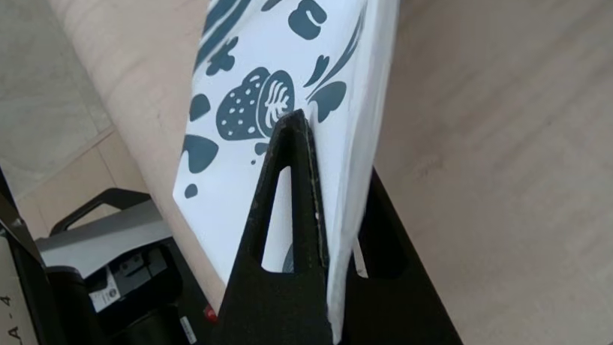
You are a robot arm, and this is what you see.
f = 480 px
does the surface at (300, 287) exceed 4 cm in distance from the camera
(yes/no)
yes
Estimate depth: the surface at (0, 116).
around 130.1 cm
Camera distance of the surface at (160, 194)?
around 23.0 cm
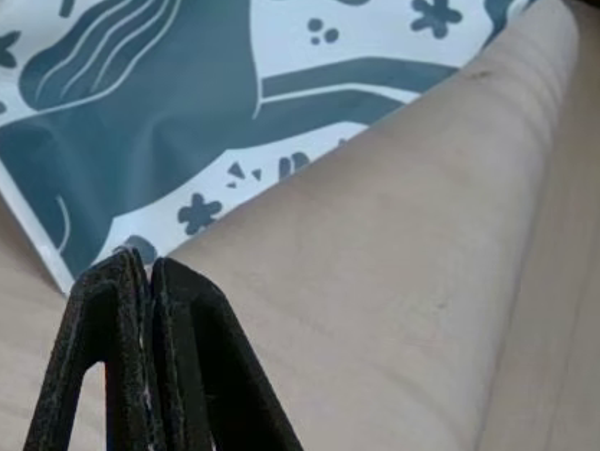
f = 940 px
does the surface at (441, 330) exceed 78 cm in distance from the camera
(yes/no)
no
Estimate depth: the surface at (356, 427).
around 28.7 cm
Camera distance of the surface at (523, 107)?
around 39.4 cm
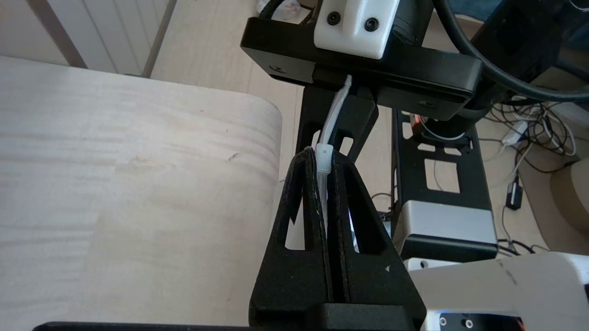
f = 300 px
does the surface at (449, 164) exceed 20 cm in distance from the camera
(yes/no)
yes
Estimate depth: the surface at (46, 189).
around 21.8 cm
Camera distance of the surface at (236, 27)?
around 135.8 cm
